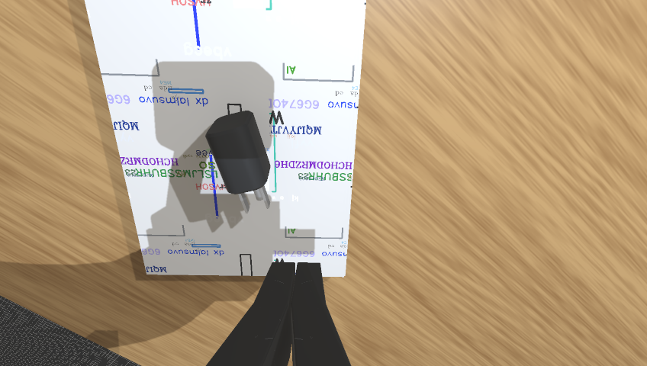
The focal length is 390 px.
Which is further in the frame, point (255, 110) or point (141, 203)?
point (141, 203)

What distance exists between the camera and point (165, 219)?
254 mm

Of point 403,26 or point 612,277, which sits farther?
point 612,277

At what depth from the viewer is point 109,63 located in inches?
8.19

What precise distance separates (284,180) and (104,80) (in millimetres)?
114

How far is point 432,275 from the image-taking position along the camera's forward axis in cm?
29.8

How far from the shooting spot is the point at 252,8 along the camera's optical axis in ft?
0.646

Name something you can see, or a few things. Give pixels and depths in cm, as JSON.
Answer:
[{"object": "book", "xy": [216, 77], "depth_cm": 21.2}, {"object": "plug", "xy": [240, 155], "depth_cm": 19.9}]

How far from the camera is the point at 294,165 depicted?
0.238 metres

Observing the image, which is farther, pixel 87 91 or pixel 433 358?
pixel 433 358

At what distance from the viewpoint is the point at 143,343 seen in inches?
12.83

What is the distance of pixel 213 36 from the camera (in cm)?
20.3

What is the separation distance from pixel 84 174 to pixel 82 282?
9.5 centimetres

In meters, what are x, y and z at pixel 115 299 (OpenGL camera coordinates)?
(-0.162, -0.091, -0.303)

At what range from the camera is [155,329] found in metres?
0.319

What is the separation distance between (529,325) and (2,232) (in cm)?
41.0

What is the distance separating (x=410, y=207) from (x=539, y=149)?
90 mm

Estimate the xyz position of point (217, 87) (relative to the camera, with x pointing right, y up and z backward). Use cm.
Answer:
(-5.9, 5.3, -21.5)
